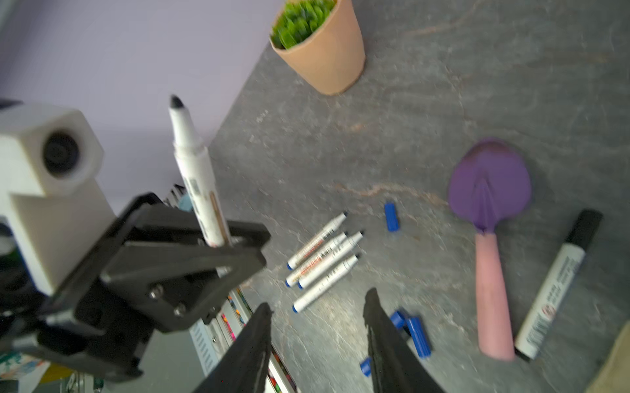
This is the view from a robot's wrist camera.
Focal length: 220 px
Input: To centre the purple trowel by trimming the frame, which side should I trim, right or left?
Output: left
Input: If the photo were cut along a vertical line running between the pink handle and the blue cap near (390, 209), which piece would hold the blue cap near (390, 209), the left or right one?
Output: left
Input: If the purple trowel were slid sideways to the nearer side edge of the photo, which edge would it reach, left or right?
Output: right
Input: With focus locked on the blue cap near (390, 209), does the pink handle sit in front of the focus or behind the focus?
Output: in front of the focus
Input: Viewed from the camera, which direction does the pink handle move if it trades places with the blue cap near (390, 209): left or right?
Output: left
